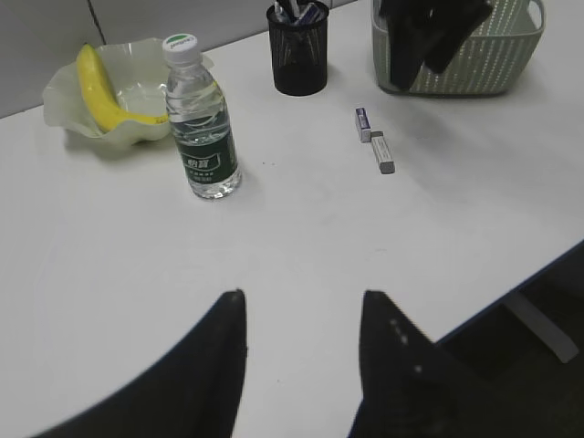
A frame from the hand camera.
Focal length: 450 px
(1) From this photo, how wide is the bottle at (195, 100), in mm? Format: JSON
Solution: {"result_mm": 55}
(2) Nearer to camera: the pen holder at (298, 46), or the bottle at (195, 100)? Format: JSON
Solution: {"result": "bottle"}
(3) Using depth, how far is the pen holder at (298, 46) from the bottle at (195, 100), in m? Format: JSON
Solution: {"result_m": 0.219}
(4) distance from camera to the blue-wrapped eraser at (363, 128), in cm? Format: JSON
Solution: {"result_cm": 54.1}
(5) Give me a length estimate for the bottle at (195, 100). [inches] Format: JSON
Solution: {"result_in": 6.7}
